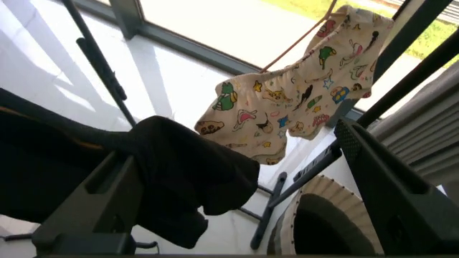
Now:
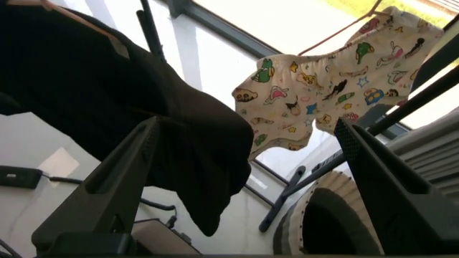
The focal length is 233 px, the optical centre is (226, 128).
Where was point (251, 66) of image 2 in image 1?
[216, 79]
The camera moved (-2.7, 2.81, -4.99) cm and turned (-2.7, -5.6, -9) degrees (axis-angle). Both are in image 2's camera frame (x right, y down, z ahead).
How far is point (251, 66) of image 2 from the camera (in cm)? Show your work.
Match in image 1: (216, 79)
Lens distortion: small
With the camera's turn undone = (216, 79) rotated by (2.7, 5.6, 9) degrees = (247, 68)
Parallax in x = 247 - 251 = -4 px, too small to triangulate
Depth: about 158.1 cm
